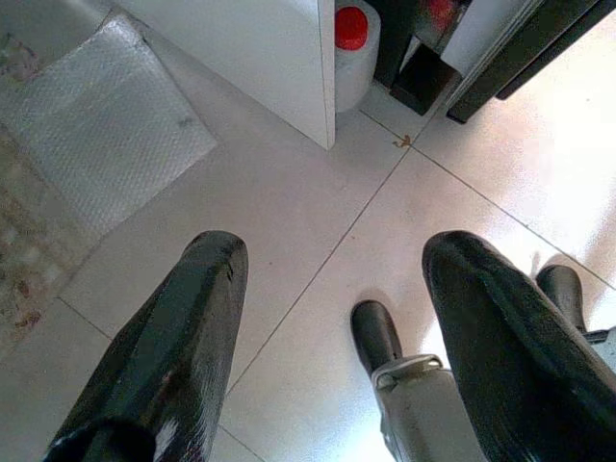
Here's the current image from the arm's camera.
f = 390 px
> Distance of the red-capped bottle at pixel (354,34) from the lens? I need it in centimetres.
Roughly 42.3 centimetres from the viewpoint.
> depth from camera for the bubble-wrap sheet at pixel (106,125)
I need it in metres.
Maybe 0.673 metres.
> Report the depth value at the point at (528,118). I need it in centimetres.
The depth is 64.4 centimetres.
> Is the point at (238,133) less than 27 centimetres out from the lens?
no
